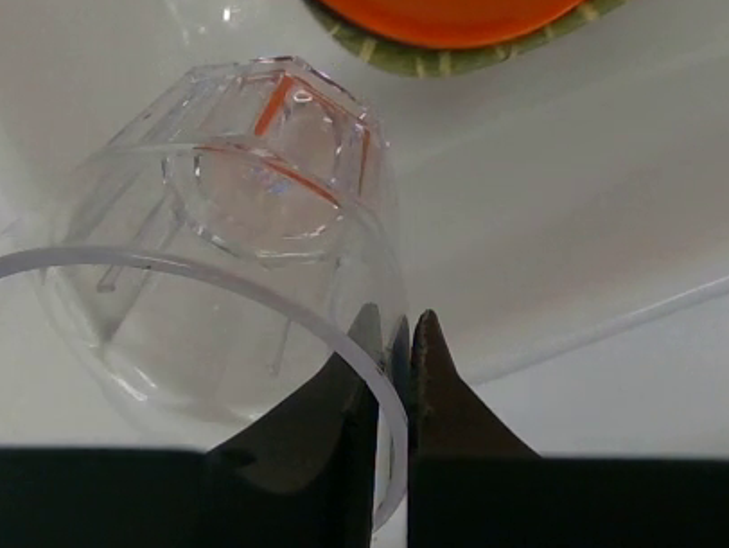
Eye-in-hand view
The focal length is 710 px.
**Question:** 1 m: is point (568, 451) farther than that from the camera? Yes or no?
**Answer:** No.

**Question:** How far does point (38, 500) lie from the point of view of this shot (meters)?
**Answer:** 0.035 m.

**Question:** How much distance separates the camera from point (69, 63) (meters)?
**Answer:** 0.286 m.

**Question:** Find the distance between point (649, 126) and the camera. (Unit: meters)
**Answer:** 0.313 m.

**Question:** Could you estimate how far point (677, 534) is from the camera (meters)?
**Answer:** 0.031 m.

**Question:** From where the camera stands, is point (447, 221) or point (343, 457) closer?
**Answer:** Point (343, 457).

